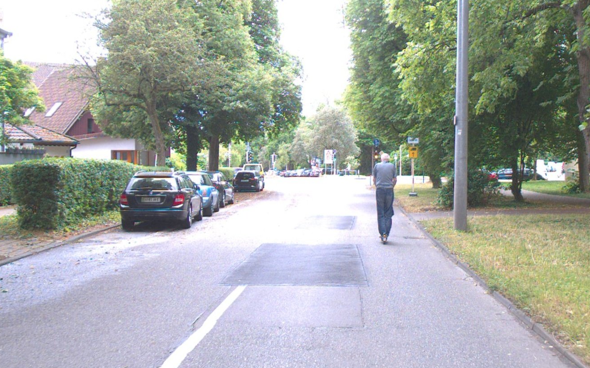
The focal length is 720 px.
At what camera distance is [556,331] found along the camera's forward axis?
6.62 metres

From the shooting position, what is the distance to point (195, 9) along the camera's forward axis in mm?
39741

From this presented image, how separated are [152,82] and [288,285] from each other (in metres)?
23.4

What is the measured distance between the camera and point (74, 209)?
17.8 metres

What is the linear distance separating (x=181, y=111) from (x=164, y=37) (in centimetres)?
696

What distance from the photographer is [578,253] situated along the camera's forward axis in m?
11.7

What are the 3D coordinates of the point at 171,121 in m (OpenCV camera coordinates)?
(-6.50, -3.16, 39.01)

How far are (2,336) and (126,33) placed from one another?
26366mm

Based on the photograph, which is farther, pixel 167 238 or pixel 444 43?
pixel 444 43

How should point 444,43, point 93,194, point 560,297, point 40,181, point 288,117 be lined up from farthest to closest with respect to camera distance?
point 288,117 → point 444,43 → point 93,194 → point 40,181 → point 560,297

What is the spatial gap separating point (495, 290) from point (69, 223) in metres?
11.6

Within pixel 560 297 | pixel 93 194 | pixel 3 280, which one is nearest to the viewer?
pixel 560 297

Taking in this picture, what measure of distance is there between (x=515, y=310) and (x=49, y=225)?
11.7 metres

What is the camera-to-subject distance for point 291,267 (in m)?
11.5

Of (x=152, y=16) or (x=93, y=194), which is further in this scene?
(x=152, y=16)

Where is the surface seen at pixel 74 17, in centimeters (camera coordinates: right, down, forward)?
(-945, -686, 3190)

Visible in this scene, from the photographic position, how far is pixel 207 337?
6.69 meters

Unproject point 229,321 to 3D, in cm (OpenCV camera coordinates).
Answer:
(-66, 134, 753)

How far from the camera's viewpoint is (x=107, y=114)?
3931 cm

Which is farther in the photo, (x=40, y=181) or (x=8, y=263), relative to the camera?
(x=40, y=181)

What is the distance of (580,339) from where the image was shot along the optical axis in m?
6.19

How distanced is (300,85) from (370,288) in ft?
127

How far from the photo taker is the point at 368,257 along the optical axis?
42.5ft
